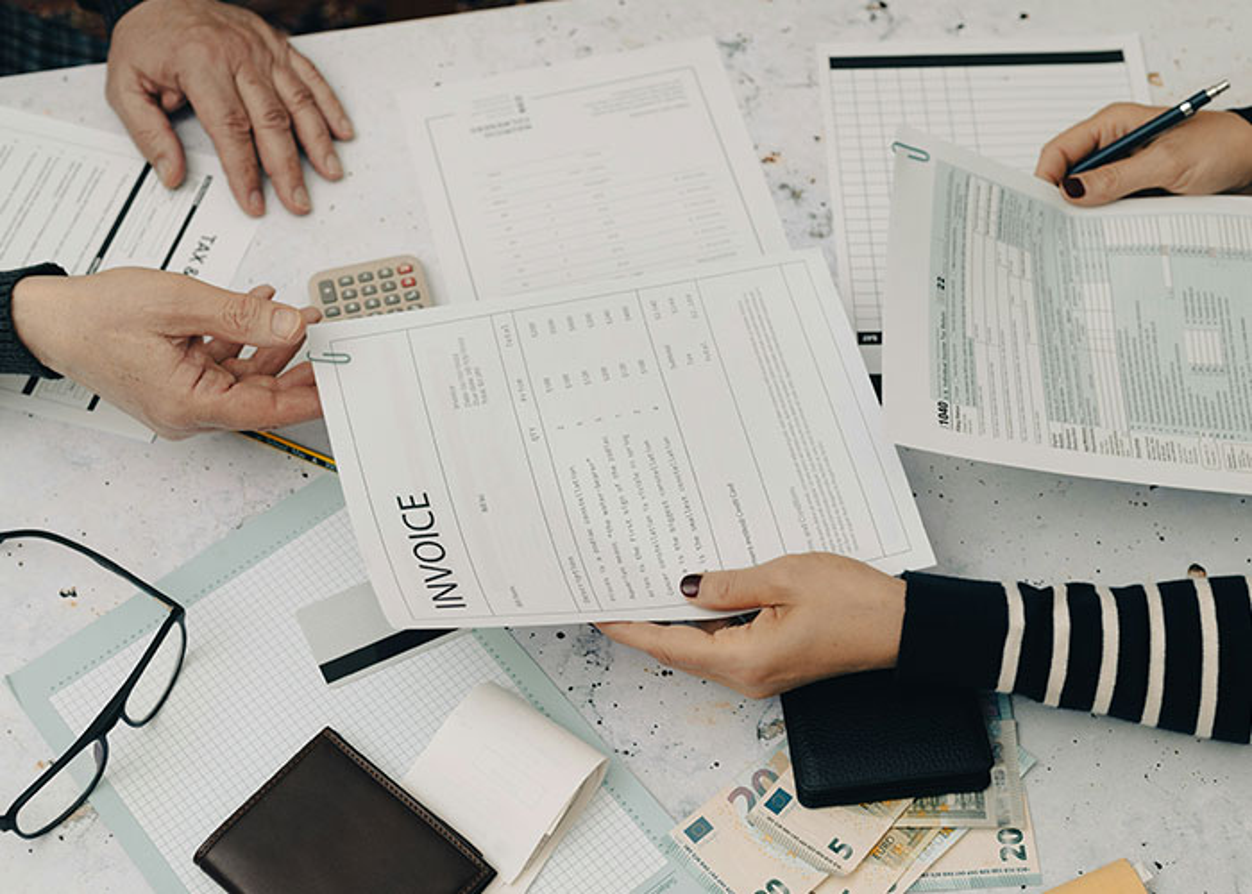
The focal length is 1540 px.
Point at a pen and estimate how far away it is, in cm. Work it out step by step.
Position in the image: (1149, 129)
Endpoints: (1066, 176), (1229, 83)
Apparent size = sqrt((1229 - 1066)^2 + (176 - 83)^2) = 188 px
Physical size: about 11.0 cm
Distance = focal length * physical size / apparent size = 1540 * 11.0 / 188 = 90.1 cm
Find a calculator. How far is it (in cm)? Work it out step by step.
Position in the image: (371, 288)
Endpoints: (310, 297), (424, 281)
Apparent size = sqrt((424 - 310)^2 + (297 - 281)^2) = 115 px
Physical size: about 6.9 cm
Distance = focal length * physical size / apparent size = 1540 * 6.9 / 115 = 92.4 cm
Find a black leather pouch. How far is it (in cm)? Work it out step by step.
Position in the image: (884, 741)
Endpoints: (787, 735), (989, 744)
Apparent size = sqrt((989 - 787)^2 + (744 - 735)^2) = 202 px
Physical size: about 10.6 cm
Distance = focal length * physical size / apparent size = 1540 * 10.6 / 202 = 80.8 cm
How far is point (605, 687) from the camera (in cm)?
84.1
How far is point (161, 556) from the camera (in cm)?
86.3
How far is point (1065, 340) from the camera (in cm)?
87.3
